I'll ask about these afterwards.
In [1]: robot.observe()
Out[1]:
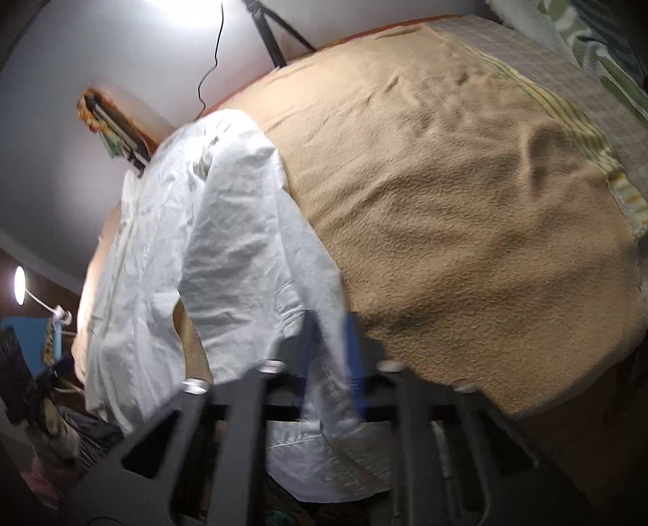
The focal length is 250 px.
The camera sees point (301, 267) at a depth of 15.2 centimetres.
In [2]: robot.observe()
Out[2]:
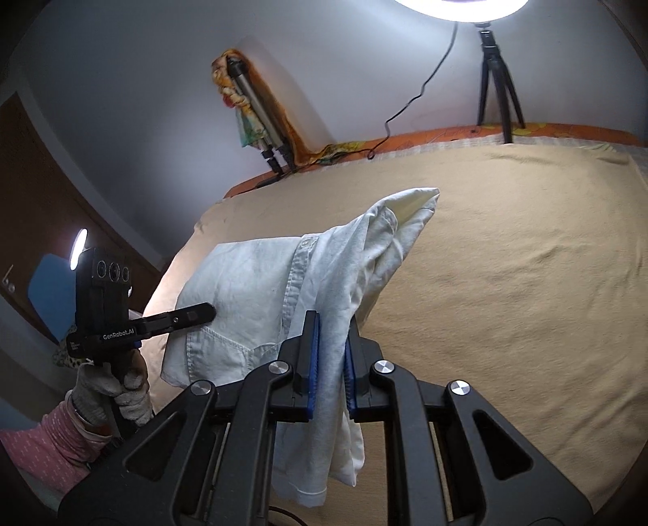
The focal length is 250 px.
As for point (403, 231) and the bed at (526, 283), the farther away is the bed at (526, 283).
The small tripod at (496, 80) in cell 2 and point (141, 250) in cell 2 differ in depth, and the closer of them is the small tripod at (496, 80) in cell 2.
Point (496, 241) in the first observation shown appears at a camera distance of 12.3 centimetres.
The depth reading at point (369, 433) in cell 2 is 18.4 centimetres.
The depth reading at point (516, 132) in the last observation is 32.2 centimetres.
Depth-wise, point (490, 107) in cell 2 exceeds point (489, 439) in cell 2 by 28.5 centimetres.
